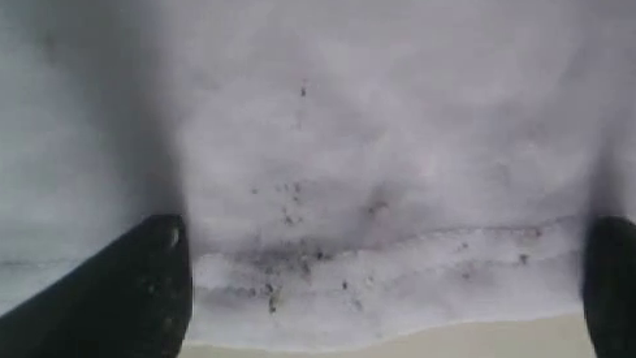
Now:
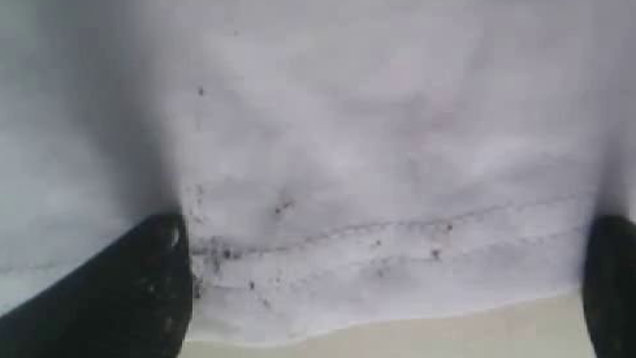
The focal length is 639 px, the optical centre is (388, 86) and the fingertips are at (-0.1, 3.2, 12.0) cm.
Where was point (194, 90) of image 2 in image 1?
[296, 90]
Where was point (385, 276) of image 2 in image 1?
[470, 279]
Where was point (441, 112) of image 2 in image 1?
[535, 121]
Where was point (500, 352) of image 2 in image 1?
[574, 356]
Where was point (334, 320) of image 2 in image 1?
[421, 321]
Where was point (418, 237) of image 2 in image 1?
[506, 242]
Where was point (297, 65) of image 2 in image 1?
[398, 69]
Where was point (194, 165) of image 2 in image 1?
[292, 164]
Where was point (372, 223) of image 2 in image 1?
[460, 226]
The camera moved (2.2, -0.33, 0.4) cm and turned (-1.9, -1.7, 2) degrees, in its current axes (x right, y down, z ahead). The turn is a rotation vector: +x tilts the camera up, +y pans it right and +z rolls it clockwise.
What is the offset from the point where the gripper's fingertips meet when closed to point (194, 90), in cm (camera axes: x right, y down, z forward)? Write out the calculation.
Match in image 1: (296, 90)
Lens distortion: small
Corrected for the turn = (296, 90) rotated by (1.9, 1.7, -2) degrees = (315, 72)
Parallax in x = 315 - 194 = 121 px
Pixels from centre = 315 - 388 = -73 px
Depth = (focal length * move right - pixels from centre * move ahead) / parallax = (639 * 2.2 - (-73) * 0.4) / 121 = (1405.8 - (-29.2)) / 121 = 1435 / 121 = 11.9 cm
Right of the camera = (x - centre x) * depth / focal length = (194 - 388) * 11.9 / 639 = -3.6 cm
Down from the camera = (y - centre y) * depth / focal length = (90 - 86) * 11.9 / 639 = 0.1 cm
Offset = (right, down, depth) - fingertips = (-3.6, 0.1, 11.9) - (-0.1, 3.2, 12.0) = (-3.5, -3.1, -0.1) cm
Between the fingers? no
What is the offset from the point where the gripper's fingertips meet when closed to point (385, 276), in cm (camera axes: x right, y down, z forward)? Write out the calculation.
Match in image 1: (470, 279)
Lens distortion: small
Corrected for the turn = (470, 279) rotated by (1.9, 1.7, -2) degrees = (495, 254)
Parallax in x = 495 - 385 = 110 px
Pixels from centre = 495 - 388 = 107 px
Depth = (focal length * move right - pixels from centre * move ahead) / parallax = (639 * 2.2 - 107 * 0.4) / 110 = (1405.8 - 42.8) / 110 = 1363 / 110 = 12.4 cm
Right of the camera = (x - centre x) * depth / focal length = (385 - 388) * 12.4 / 639 = -0.1 cm
Down from the camera = (y - centre y) * depth / focal length = (276 - 86) * 12.4 / 639 = 3.7 cm
Offset = (right, down, depth) - fingertips = (-0.1, 3.7, 12.4) - (-0.1, 3.2, 12.0) = (0.0, 0.5, 0.4) cm
Between the fingers? yes
